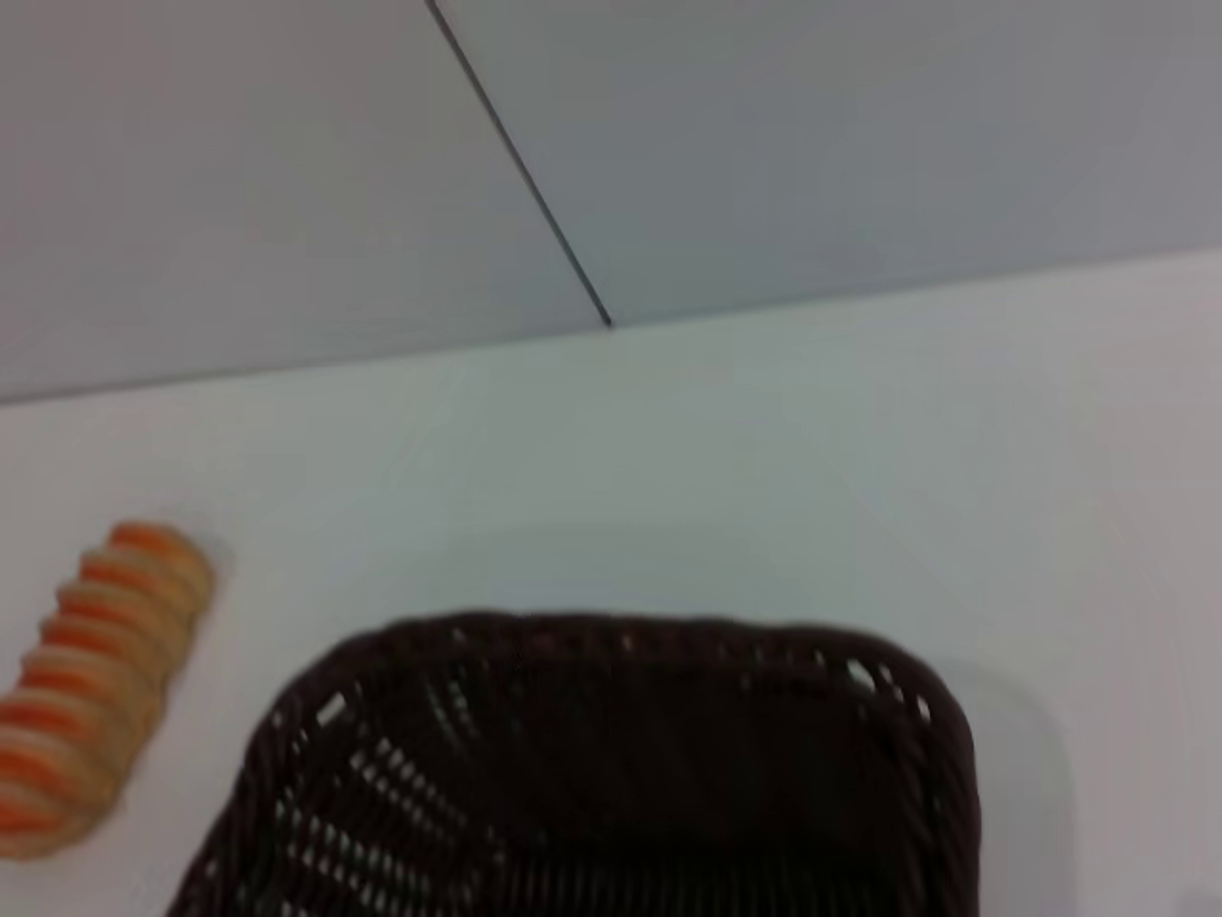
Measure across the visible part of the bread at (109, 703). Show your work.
True size: about 6.0 cm
Edges: (23, 658), (158, 729)
Size in pixels = sqrt((158 - 23)^2 + (729 - 658)^2) = 153 px
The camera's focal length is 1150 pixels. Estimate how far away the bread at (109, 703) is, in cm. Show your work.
Depth = focal length * true size / size in pixels = 1150 * 6.0 / 153 = 45.1 cm
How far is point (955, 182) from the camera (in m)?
0.422
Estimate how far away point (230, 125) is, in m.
0.461
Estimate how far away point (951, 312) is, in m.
0.455
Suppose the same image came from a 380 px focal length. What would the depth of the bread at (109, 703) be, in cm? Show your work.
Depth = focal length * true size / size in pixels = 380 * 6.0 / 153 = 14.9 cm
